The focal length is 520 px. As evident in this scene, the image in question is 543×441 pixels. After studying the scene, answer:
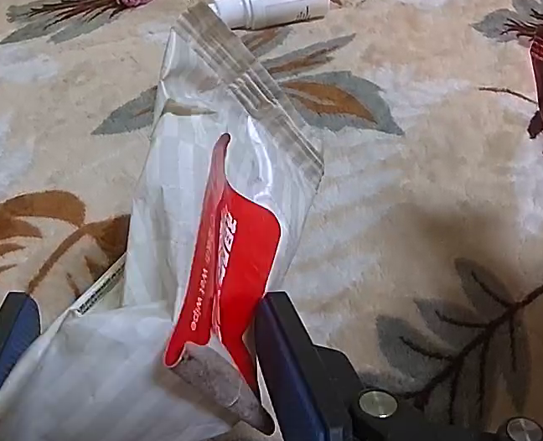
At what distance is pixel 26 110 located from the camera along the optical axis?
0.852 feet

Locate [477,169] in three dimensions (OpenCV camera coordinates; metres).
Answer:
(0.097, -0.021, 0.226)

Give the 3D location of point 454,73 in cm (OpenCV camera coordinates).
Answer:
(11.4, -8.4, 29.0)

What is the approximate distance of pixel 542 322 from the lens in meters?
0.165

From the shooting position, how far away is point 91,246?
0.627 feet

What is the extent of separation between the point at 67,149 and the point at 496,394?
0.213m

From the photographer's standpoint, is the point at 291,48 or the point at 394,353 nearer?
the point at 394,353

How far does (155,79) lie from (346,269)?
0.167 meters

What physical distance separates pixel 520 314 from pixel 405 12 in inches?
10.11

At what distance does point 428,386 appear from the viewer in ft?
0.493

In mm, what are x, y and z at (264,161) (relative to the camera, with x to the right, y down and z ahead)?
(-2, -16, 140)

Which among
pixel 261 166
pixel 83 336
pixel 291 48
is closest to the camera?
pixel 83 336

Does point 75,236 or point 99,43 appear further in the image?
point 99,43

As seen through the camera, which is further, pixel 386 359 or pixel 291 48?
pixel 291 48

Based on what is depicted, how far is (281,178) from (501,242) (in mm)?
105

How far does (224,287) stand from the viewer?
111mm

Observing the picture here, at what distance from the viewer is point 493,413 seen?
0.472ft

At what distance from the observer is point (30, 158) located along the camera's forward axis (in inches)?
9.01

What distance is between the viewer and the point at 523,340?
0.161 metres

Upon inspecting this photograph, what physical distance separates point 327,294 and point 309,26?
0.220 meters

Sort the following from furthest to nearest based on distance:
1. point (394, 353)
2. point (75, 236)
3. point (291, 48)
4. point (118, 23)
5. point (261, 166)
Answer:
point (118, 23) → point (291, 48) → point (75, 236) → point (394, 353) → point (261, 166)

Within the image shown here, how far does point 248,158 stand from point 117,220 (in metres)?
0.089

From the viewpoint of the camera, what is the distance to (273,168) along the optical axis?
14.2 centimetres
